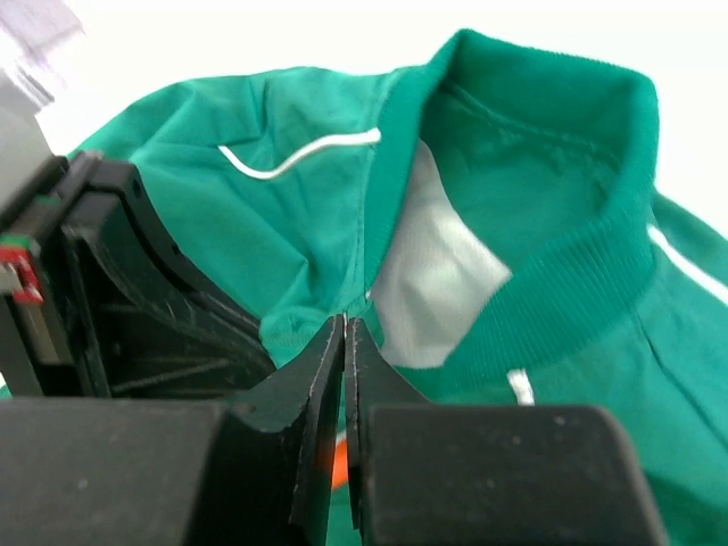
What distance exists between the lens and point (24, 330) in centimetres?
14.0

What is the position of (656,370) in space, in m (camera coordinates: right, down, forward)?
(0.110, 0.034, 0.165)

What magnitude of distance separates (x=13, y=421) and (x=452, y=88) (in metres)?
0.241

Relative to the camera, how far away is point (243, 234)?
0.808 ft

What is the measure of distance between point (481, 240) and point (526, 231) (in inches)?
0.82

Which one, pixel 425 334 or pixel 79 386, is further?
pixel 425 334

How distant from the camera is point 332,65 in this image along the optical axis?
286 millimetres

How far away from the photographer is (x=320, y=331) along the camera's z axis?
0.127 metres

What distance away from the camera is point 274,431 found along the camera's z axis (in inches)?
1.60

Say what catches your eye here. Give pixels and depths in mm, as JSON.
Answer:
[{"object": "ribbed collar", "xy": [569, 284], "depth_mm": 171}]

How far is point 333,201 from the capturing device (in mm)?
236

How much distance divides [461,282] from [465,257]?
0.041 ft

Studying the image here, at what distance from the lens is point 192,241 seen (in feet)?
0.797

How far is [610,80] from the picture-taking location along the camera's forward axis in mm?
183

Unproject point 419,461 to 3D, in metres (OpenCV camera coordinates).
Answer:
(0.004, 0.012, 0.030)

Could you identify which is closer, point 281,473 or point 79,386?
point 281,473

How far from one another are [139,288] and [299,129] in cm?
14.3

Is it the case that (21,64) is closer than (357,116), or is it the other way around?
(21,64)
